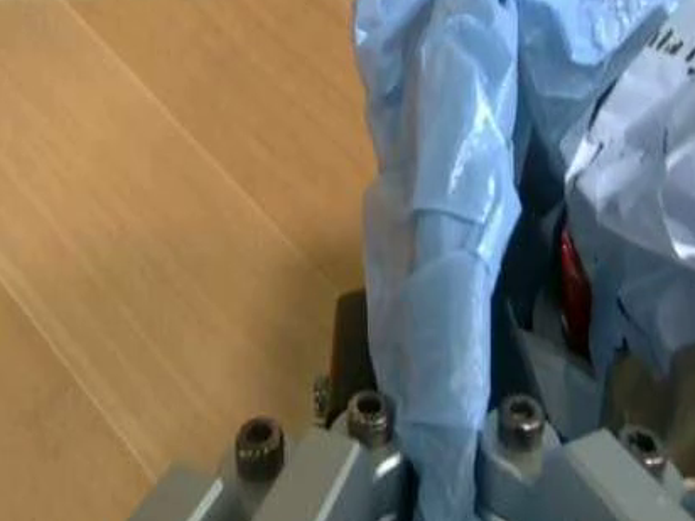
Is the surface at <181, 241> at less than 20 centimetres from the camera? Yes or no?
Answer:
No.
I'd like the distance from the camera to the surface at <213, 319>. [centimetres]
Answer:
36.5
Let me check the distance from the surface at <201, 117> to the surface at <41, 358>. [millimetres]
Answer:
165
